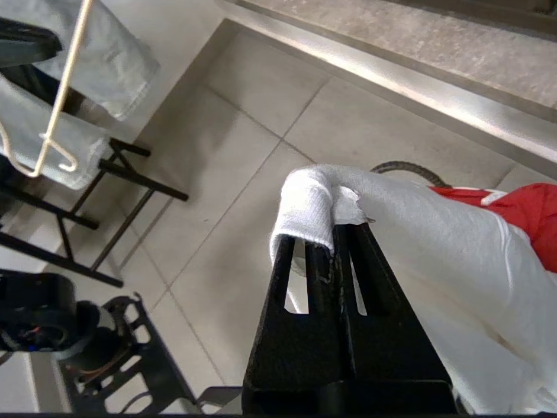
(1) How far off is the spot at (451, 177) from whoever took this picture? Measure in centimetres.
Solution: Approximately 84.5 centimetres.
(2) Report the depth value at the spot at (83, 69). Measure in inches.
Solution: Maybe 33.3 inches.
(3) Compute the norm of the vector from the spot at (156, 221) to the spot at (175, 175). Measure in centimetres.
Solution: About 18.3 centimetres.
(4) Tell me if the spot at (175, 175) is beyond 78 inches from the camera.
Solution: No
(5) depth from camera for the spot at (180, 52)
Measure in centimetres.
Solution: It's 147.5 centimetres away.
